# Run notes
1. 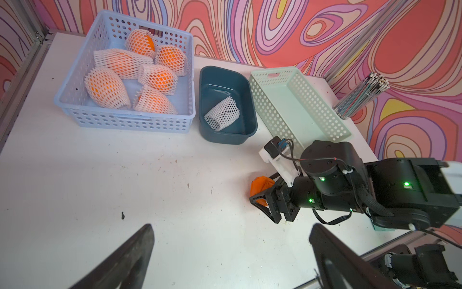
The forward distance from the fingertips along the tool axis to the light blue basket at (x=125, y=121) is 27.8 cm.
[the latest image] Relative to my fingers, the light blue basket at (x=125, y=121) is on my left.
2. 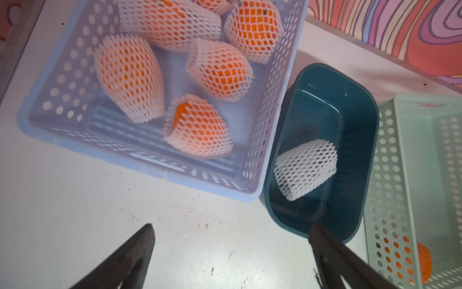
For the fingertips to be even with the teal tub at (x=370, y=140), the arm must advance 17.8 cm.
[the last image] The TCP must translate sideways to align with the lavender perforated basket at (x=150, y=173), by 8.5 cm left.
